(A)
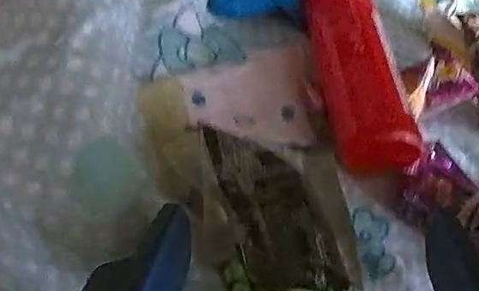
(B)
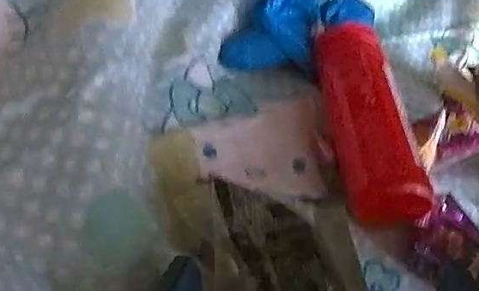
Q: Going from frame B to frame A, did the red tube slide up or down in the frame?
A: up
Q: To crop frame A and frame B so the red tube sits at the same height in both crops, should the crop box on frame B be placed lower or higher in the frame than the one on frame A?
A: lower
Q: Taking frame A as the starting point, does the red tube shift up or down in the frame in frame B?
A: down
